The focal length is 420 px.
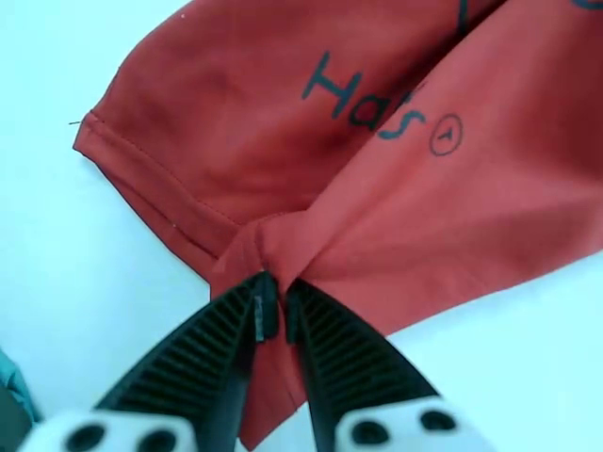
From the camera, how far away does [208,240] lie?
0.178m

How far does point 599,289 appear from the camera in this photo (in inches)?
5.42

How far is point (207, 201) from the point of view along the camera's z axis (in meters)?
0.175

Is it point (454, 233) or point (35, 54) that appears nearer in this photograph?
point (454, 233)

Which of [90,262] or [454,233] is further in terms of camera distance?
[90,262]

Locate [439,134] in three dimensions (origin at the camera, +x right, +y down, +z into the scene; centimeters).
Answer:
(4.6, -3.0, 14.0)

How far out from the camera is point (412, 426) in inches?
2.86

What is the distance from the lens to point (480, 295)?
148mm

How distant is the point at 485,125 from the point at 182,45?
0.112m

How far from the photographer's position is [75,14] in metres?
0.207

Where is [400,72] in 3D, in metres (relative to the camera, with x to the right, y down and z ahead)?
(0.035, -0.055, 0.151)

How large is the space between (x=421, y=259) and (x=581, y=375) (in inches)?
2.51

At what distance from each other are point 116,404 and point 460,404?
124 mm

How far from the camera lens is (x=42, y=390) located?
22.9 centimetres

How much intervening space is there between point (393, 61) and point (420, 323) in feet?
0.311

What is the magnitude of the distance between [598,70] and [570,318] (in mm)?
80

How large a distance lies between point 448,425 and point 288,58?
127 mm

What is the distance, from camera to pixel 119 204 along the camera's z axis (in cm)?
20.4

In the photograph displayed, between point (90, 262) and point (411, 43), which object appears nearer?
point (411, 43)

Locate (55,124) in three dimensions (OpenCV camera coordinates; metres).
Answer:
(-0.124, -0.052, 0.216)

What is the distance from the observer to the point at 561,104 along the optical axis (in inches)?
5.49
